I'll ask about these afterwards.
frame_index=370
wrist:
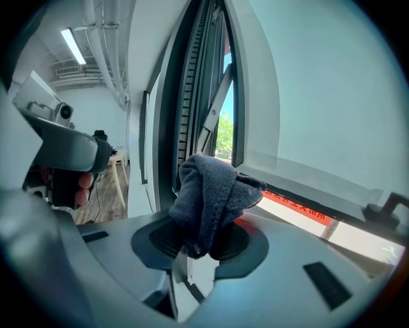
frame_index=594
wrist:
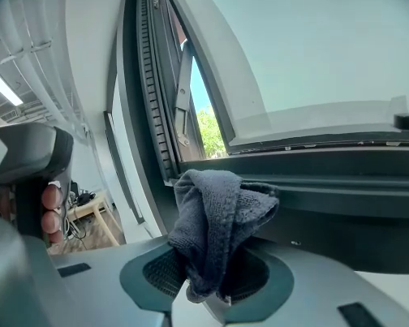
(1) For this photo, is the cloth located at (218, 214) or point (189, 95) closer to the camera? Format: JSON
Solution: {"answer": "cloth located at (218, 214)"}
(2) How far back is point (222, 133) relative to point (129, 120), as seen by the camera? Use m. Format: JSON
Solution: {"answer_m": 0.085}
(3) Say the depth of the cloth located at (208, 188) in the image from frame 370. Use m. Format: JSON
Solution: {"answer_m": 0.079}
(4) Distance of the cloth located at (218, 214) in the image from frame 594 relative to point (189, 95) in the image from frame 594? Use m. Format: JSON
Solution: {"answer_m": 0.251}
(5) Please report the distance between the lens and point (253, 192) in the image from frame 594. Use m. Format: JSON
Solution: {"answer_m": 0.076}
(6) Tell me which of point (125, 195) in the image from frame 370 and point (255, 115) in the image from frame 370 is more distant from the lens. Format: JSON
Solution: {"answer": "point (125, 195) in the image from frame 370"}
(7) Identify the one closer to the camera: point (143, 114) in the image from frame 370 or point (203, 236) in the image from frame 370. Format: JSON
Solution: {"answer": "point (203, 236) in the image from frame 370"}
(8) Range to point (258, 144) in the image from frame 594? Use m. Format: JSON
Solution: {"answer_m": 0.233}
